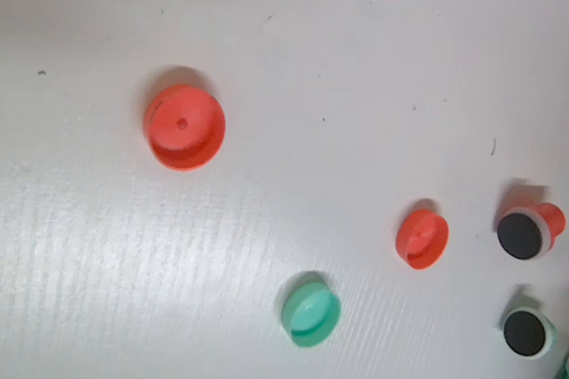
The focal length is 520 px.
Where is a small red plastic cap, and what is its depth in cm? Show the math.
Location: (184, 114)
Endpoints: (169, 88), (202, 165)
Apparent span = √((202 - 169)² + (165 - 88)²) = 84 px
Actual span ≈ 2.7 cm
Distance = focal length · actual span / apparent span = 520 · 2.7 / 84 = 16.7 cm
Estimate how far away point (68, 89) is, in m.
0.156
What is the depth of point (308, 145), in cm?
20.4
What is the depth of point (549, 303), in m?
0.329
